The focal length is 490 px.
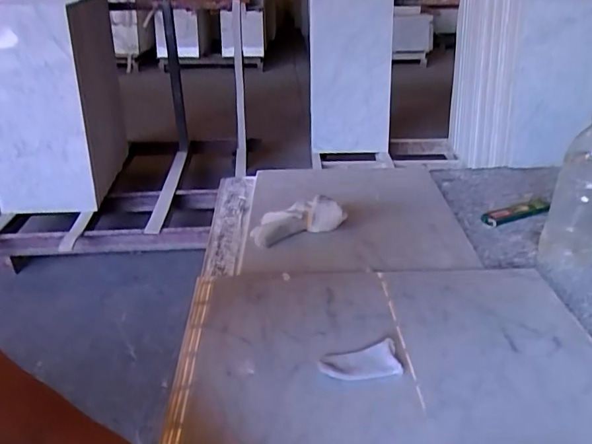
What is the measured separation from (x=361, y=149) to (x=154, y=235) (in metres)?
1.237

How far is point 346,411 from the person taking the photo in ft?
1.330

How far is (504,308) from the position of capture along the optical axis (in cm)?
51.7

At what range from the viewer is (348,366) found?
1.452 ft

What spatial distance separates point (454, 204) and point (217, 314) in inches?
17.48

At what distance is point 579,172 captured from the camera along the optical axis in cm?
56.9

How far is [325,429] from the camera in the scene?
1.277 ft

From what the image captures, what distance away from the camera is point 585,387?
0.426m

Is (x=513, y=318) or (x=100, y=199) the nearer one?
(x=513, y=318)

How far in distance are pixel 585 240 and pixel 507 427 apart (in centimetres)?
31.4

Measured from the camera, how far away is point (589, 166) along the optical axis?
0.562 m

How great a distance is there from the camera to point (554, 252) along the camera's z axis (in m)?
0.621

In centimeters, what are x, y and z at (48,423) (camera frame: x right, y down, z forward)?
(-14.9, 12.1, 29.7)

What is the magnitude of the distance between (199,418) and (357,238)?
1.116 feet

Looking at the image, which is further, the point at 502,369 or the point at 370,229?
the point at 370,229

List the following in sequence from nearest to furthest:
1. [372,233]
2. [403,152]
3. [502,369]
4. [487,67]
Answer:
[502,369] → [372,233] → [487,67] → [403,152]

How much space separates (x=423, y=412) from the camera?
1.310 ft

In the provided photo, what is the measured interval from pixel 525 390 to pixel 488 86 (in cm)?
178.4

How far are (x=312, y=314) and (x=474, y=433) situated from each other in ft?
0.623

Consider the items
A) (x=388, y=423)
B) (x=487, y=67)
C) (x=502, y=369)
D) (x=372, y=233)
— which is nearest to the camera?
(x=388, y=423)

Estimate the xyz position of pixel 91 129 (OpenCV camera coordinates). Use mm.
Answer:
(-908, -412, 2194)

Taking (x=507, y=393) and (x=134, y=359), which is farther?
(x=134, y=359)

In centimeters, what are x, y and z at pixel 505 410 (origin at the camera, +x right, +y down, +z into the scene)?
(17.3, 15.5, 40.7)
